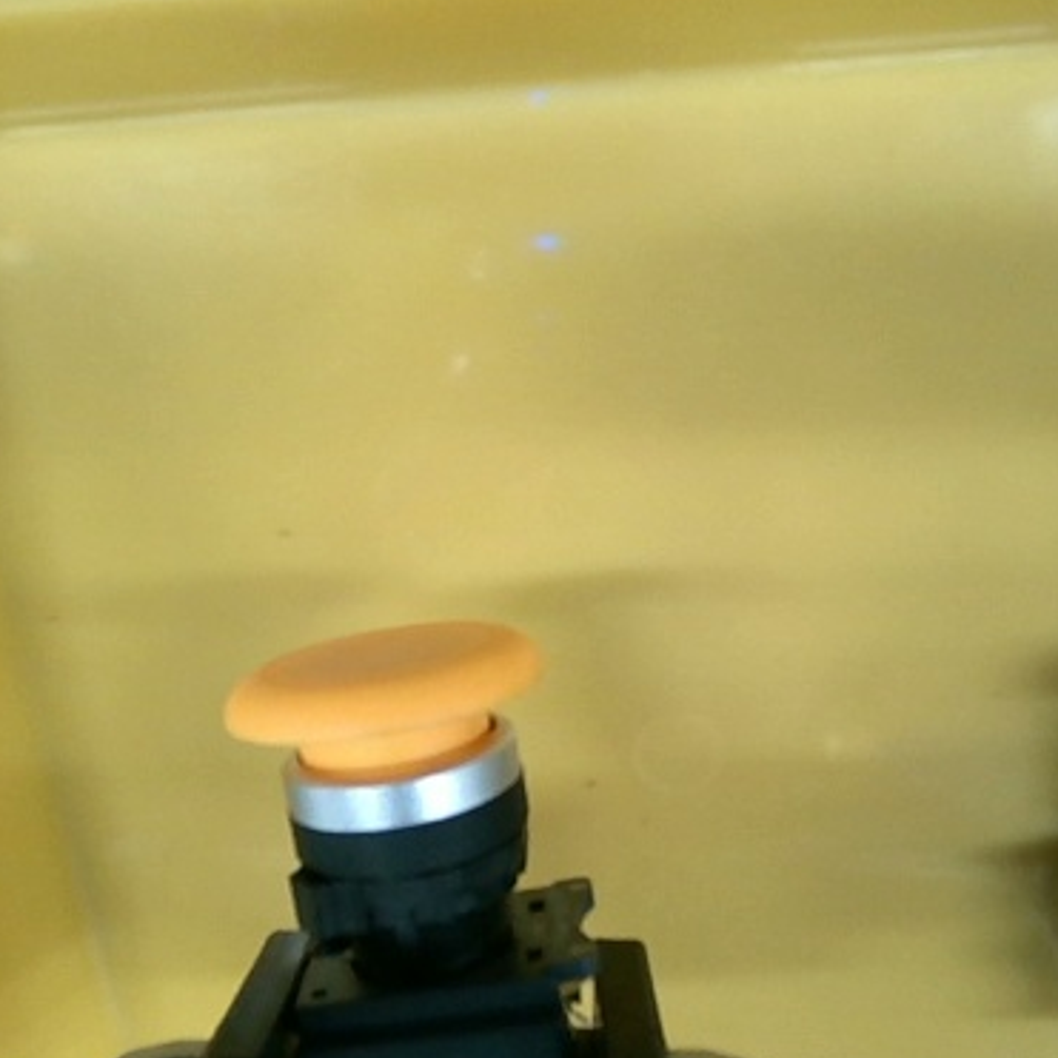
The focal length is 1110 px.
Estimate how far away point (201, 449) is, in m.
0.176
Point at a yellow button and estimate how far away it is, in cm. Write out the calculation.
Pixel: (386, 697)
Opposite edges: (225, 716), (521, 691)
Apparent span = sqrt((521 - 225)^2 + (716 - 691)^2) = 297 px
Actual span ≈ 3.6 cm
Distance from the camera = focal length * actual span / apparent span = 1110 * 3.6 / 297 = 13.5 cm
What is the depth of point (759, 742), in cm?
19.1
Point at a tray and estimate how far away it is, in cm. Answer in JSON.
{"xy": [814, 337], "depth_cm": 16.8}
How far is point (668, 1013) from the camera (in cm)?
21.3
